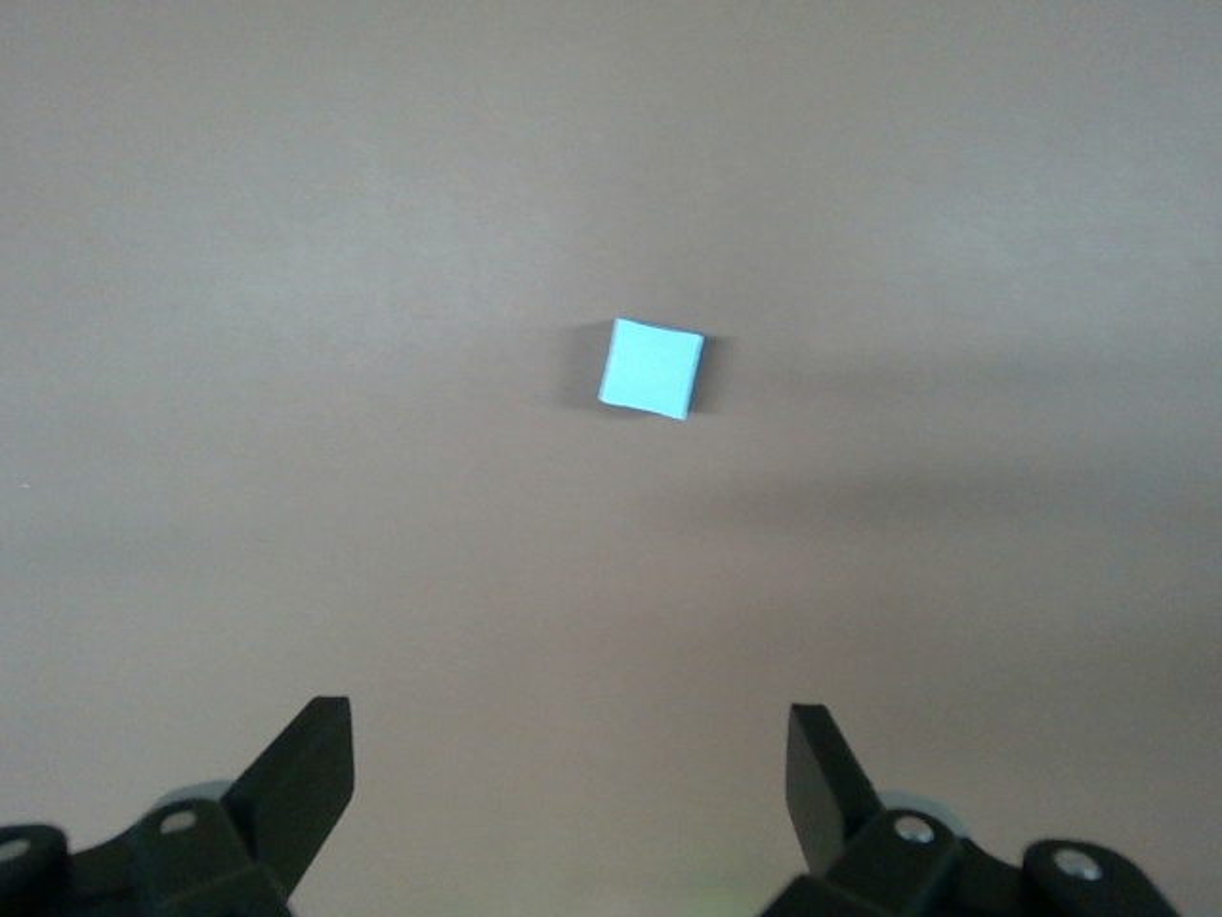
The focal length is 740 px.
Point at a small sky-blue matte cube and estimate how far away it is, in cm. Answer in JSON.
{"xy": [652, 362], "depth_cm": 51.0}
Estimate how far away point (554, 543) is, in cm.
59.5
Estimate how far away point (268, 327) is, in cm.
56.6
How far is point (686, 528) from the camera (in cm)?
59.0
